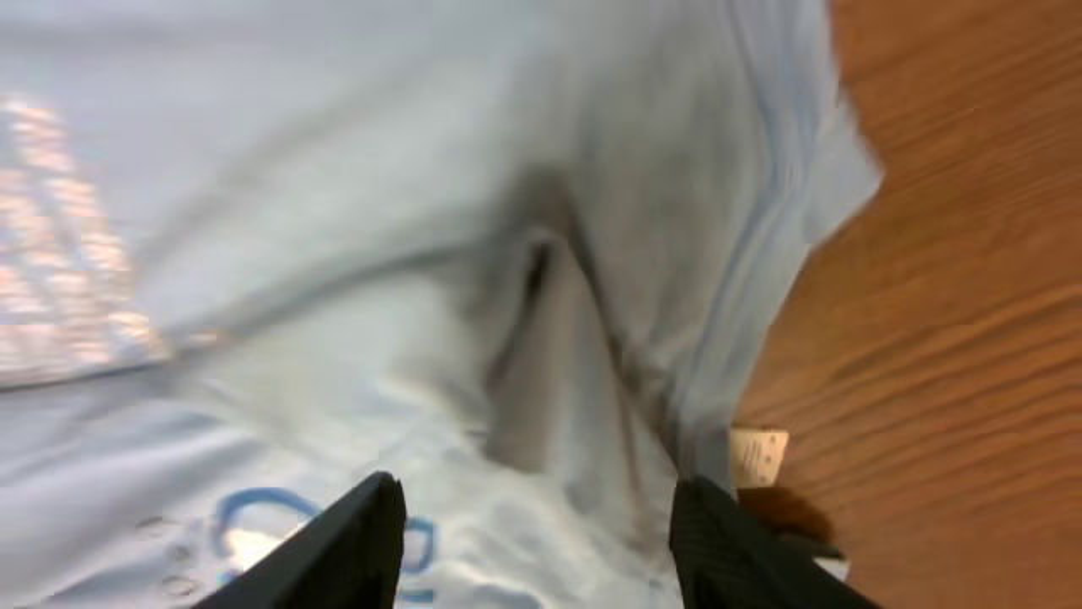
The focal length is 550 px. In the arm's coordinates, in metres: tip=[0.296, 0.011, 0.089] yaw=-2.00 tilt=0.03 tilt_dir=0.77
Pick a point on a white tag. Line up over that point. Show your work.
White tag: at (763, 457)
Where the gripper would land: (546, 290)
Error right in the picture ≈ 0.082 m
Error up in the picture ≈ -0.067 m
Picture right, in the arm's axes = (cos(yaw), sin(yaw)) = (cos(-2.00), sin(-2.00)) = (-0.416, -0.909)
Picture up, in the arm's axes = (-sin(yaw), cos(yaw)) = (0.909, -0.416)
Move = error right * picture right + error up * picture up = 0.082 * (-0.416, -0.909) + (-0.067) * (0.909, -0.416) = (-0.095, -0.047) m
New position = tip + move = (0.296, 0.011) + (-0.095, -0.047) = (0.201, -0.036) m
Distance to move = sqrt((-0.095)^2 + (-0.047)^2) = 0.106 m
Already lined up (within 0.02 m)? 0.106 >= 0.02, so no
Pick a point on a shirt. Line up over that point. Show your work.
Shirt: at (541, 322)
Where the gripper would land: (546, 290)
Error right in the picture ≈ -0.001 m
Error up in the picture ≈ -0.012 m
Picture right, in the arm's axes = (cos(yaw), sin(yaw)) = (cos(-2.00), sin(-2.00)) = (-0.416, -0.909)
Picture up, in the arm's axes = (-sin(yaw), cos(yaw)) = (0.909, -0.416)
Move = error right * picture right + error up * picture up = -0.001 * (-0.416, -0.909) + (-0.012) * (0.909, -0.416) = (-0.010, 0.006) m
New position = tip + move = (0.296, 0.011) + (-0.010, 0.006) = (0.286, 0.017) m
Distance to move = sqrt((-0.010)^2 + 0.006^2) = 0.012 m
Already lined up (within 0.02 m)? 0.012 < 0.02, so yes
